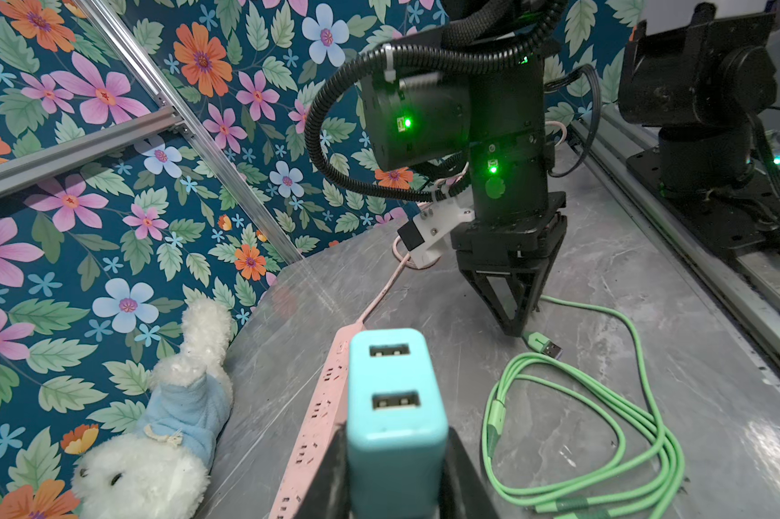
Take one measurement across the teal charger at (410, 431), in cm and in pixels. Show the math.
Physical span ≈ 2.7 cm
Edges: (346, 434), (448, 430)
Span in the image = √((448 − 346)² + (434 − 430)²) = 102 px
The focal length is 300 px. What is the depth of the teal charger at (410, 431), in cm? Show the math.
Depth = focal length × physical span / span in the image = 300 × 2.7 / 102 = 7.9 cm
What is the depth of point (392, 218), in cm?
74.5
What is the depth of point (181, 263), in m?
0.602
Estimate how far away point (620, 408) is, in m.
0.218
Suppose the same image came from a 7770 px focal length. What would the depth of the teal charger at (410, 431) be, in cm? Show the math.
Depth = focal length × physical span / span in the image = 7770 × 2.7 / 102 = 205.7 cm
